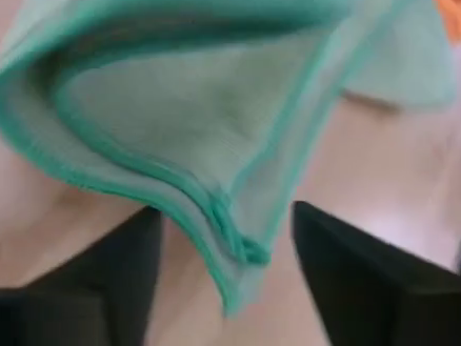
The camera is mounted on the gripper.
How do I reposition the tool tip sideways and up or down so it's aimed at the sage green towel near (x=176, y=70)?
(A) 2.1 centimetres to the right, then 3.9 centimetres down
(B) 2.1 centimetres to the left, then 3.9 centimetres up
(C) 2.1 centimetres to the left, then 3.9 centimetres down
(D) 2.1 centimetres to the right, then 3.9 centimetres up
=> B
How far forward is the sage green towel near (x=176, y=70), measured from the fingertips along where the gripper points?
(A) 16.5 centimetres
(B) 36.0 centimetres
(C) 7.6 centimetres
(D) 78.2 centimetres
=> C
